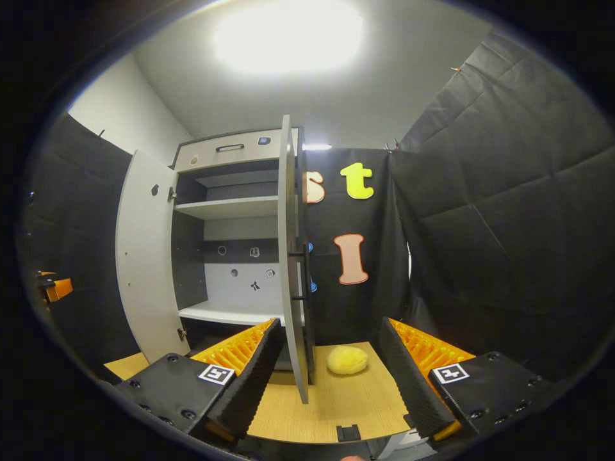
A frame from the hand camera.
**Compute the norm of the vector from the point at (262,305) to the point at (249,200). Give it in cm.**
My estimate is 47 cm.

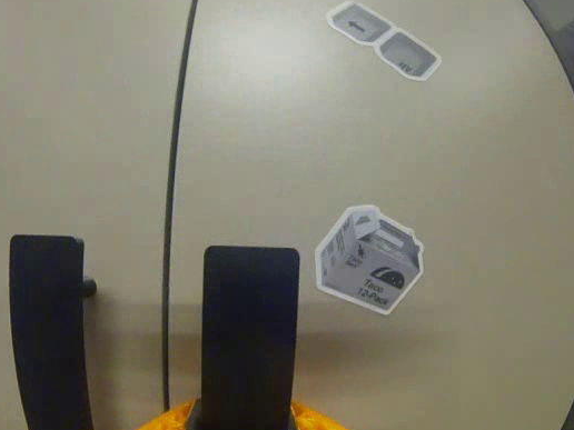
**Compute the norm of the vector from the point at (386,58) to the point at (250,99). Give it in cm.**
My estimate is 7 cm.

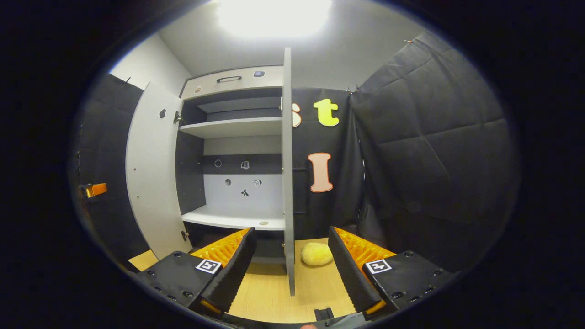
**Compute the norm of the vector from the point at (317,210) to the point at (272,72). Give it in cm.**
My estimate is 78 cm.

